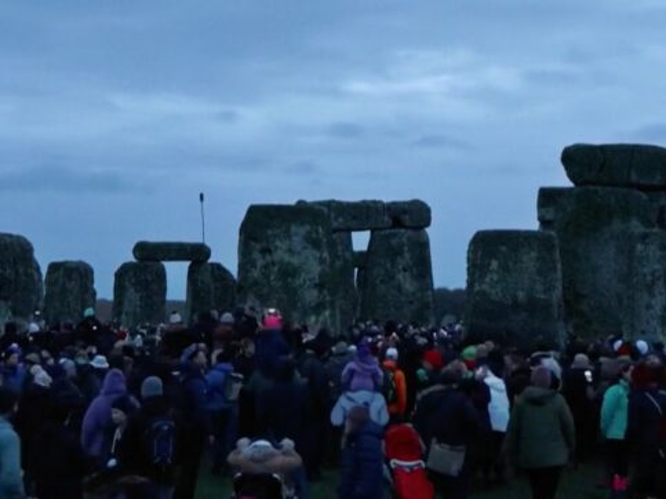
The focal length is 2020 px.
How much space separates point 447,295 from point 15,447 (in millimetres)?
65153

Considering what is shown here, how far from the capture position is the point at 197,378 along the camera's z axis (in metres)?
17.0

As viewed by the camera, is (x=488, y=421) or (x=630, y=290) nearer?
(x=488, y=421)

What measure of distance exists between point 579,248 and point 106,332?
11511mm

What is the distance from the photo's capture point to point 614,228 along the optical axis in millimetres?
32775

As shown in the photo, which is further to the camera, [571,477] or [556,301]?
[556,301]

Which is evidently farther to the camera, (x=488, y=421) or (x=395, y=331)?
(x=395, y=331)

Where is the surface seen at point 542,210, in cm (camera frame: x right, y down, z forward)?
(359, -67, 3451)

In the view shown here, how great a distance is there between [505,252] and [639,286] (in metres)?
2.40

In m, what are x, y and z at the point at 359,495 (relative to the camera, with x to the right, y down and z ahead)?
(0.18, 1.68, 13.76)

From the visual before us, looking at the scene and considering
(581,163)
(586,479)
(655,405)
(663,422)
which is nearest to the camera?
(663,422)

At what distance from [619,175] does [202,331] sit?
1544 centimetres

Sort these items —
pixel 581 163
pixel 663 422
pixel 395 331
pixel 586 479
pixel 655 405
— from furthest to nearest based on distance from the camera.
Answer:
pixel 581 163 → pixel 395 331 → pixel 586 479 → pixel 655 405 → pixel 663 422

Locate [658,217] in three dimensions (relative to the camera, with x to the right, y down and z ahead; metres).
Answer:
(4.89, -0.49, 30.24)

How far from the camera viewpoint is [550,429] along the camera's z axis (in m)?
15.5

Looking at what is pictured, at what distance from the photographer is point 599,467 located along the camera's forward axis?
2037 cm

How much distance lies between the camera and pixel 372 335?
81.6 ft

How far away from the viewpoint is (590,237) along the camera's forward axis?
32874mm

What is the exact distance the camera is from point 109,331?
24046 millimetres

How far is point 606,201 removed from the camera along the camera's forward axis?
3287cm

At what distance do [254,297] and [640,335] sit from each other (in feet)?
17.9

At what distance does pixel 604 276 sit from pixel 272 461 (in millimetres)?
22258

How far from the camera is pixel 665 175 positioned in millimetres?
34912
